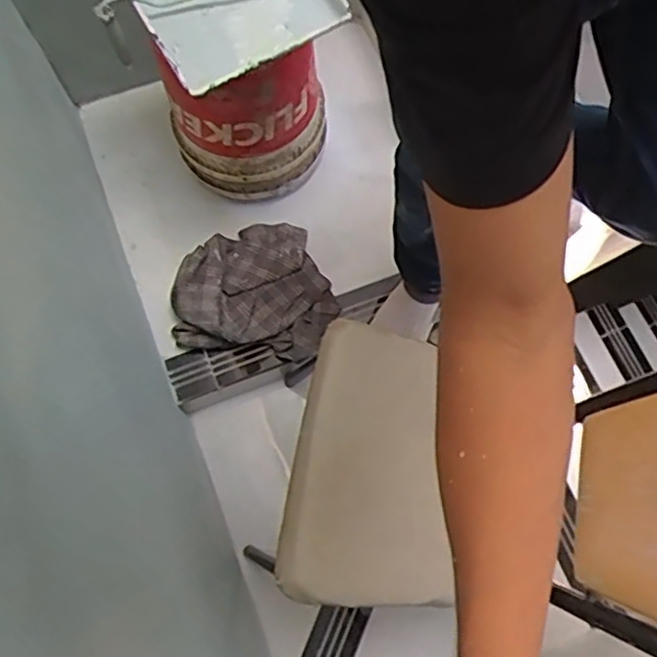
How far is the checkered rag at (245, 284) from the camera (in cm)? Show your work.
Opposite edges: (170, 304), (338, 304)
Actual size ≈ 33.7 cm
Size in pixels = 338 - 170 = 168 px
Focal length ≈ 650 px
Depth = focal length * actual size / size in pixels = 650 * 33.7 / 168 = 130.4 cm
